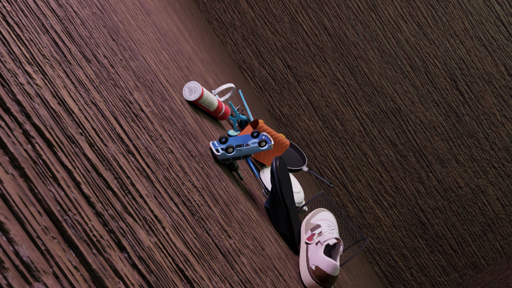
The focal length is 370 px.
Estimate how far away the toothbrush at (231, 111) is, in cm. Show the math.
Edge pixels: (214, 90), (235, 127)
True size across the view ~ 15.3 cm
Size in pixels = sqrt((235 - 214)**2 + (127 - 90)**2) = 43 px
Depth = focal length * true size / size in pixels = 370 * 15.3 / 43 = 131.7 cm
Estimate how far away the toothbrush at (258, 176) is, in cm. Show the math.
Edge pixels: (248, 158), (268, 194)
True size across the view ~ 12.8 cm
Size in pixels = sqrt((268 - 248)**2 + (194 - 158)**2) = 41 px
Depth = focal length * true size / size in pixels = 370 * 12.8 / 41 = 115.5 cm
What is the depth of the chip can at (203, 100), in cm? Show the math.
Edge pixels: (184, 85), (227, 118)
True size across the view ~ 15.2 cm
Size in pixels = sqrt((227 - 184)**2 + (118 - 85)**2) = 54 px
Depth = focal length * true size / size in pixels = 370 * 15.2 / 54 = 104.1 cm
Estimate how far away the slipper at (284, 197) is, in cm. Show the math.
Edge pixels: (274, 158), (296, 251)
True size across the view ~ 26.0 cm
Size in pixels = sqrt((296 - 274)**2 + (251 - 158)**2) = 96 px
Depth = focal length * true size / size in pixels = 370 * 26.0 / 96 = 100.2 cm
